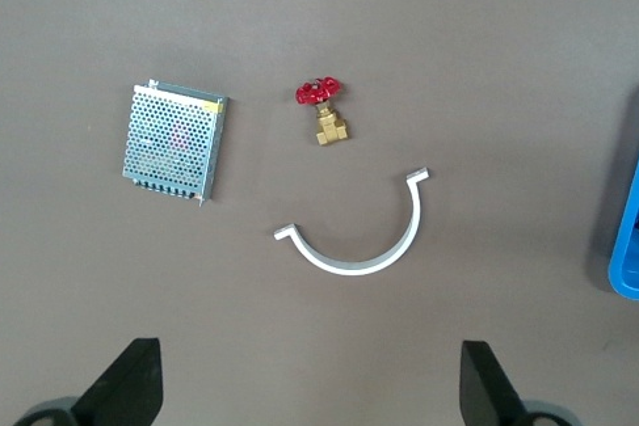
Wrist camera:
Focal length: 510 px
### how far do the fingers have to go forward to get to the valve
[A] 737 mm
[B] 409 mm
[B] 409 mm

### In the wrist camera's image, what's the vertical gap between the valve and the gripper's pointing direction?
[A] up 119 mm
[B] down 119 mm
[A] up 119 mm

